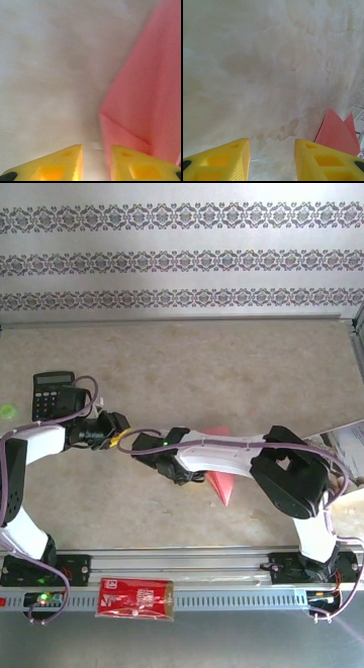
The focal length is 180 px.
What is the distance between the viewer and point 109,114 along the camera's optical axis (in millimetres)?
117

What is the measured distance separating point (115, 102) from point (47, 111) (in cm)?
4.4

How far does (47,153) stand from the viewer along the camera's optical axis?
0.11m

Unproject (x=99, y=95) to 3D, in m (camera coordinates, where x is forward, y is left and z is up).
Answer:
(0.113, -0.005, -0.003)

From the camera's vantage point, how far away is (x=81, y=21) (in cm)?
10.1

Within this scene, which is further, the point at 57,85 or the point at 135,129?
the point at 135,129

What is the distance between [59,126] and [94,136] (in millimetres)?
24

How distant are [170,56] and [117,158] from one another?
0.09 metres

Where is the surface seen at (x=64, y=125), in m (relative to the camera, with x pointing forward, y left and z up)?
(0.107, 0.016, -0.021)

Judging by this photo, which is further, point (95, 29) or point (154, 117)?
point (154, 117)

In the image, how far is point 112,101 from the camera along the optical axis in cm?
11.7

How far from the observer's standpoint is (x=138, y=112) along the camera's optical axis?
12.5cm

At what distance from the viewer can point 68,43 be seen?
0.10 m

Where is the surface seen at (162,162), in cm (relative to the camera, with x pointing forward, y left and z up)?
(7.1, -2.9, -2.9)

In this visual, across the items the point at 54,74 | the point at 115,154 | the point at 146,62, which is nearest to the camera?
the point at 115,154

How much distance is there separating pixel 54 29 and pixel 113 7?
0.130 feet

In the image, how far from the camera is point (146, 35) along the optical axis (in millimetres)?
119

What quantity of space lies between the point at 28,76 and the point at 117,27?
6.1cm

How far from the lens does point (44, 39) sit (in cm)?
9.5

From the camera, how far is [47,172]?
73mm

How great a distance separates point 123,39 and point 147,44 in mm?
19

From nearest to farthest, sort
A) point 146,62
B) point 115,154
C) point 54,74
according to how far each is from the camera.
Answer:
point 115,154 → point 54,74 → point 146,62

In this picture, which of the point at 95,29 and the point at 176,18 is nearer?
the point at 95,29
